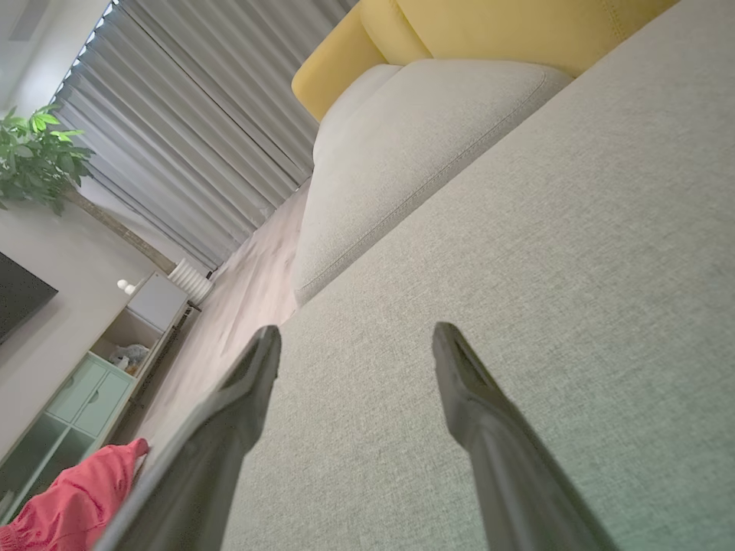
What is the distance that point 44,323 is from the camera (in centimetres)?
236.0

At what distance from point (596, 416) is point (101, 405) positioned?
250.3 cm

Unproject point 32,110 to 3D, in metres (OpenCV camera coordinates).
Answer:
(-2.992, -1.484, 3.255)

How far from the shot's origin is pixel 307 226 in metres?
0.836

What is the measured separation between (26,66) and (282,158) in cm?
226.1

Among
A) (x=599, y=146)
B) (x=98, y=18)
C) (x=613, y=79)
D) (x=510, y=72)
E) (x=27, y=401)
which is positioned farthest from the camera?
(x=98, y=18)

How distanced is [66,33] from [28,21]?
0.897 ft

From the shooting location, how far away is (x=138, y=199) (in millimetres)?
3719

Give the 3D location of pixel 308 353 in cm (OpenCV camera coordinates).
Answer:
(-5.6, 7.3, 34.5)

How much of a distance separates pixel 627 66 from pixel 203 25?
12.169 ft

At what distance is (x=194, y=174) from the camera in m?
3.655

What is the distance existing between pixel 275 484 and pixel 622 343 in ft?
0.743

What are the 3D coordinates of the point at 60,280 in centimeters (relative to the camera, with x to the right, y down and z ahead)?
(-225.4, 3.2, 263.4)

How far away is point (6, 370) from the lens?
2016 mm

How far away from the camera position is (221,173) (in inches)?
144.27

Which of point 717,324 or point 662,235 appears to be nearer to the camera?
point 717,324

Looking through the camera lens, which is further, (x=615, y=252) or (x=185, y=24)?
(x=185, y=24)

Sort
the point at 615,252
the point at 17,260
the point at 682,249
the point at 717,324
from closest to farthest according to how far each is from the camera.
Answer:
the point at 717,324 < the point at 682,249 < the point at 615,252 < the point at 17,260

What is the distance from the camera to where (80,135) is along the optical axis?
10.053ft

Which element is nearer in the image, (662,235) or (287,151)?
(662,235)

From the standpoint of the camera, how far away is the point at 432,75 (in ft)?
3.106

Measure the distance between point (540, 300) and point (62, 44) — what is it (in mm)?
4319

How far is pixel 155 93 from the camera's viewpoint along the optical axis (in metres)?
3.322
